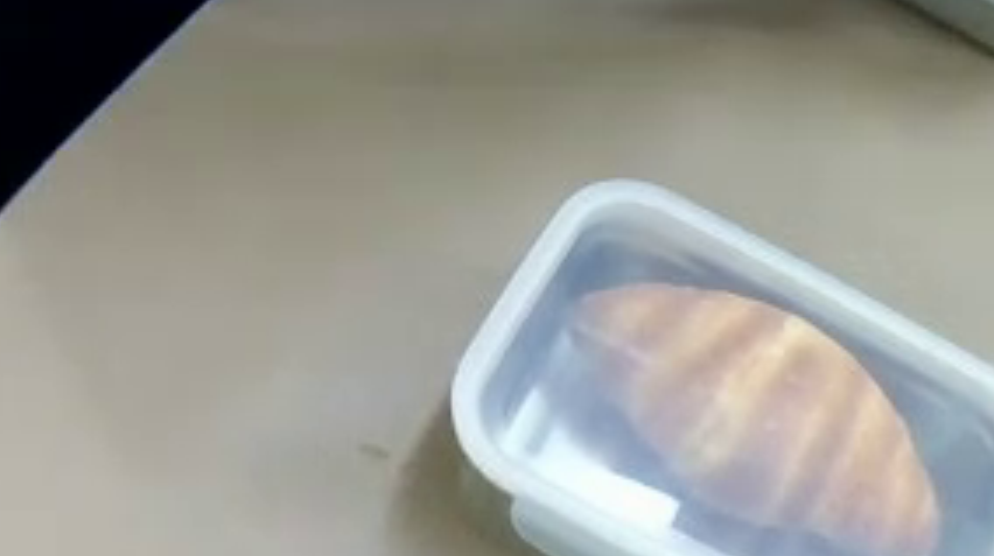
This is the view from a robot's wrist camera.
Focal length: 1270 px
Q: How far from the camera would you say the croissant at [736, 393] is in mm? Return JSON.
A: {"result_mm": 422}
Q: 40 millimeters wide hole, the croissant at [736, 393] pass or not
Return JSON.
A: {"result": false}
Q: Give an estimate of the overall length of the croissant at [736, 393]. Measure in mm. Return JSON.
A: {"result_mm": 127}
